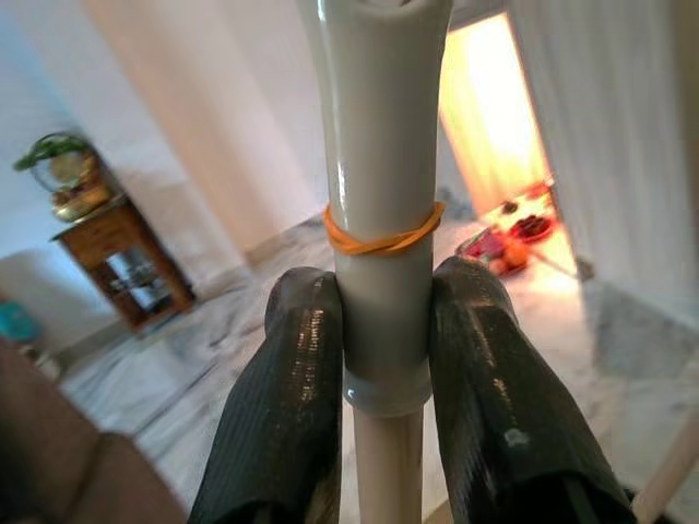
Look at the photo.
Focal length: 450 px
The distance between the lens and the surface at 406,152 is 0.073 metres.
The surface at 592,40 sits 0.837 metres from the camera.
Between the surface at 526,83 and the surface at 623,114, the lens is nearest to the surface at 623,114.
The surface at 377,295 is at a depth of 0.084 metres.
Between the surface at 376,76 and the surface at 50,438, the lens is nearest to the surface at 376,76.
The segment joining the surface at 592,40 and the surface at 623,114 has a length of 0.151 metres.
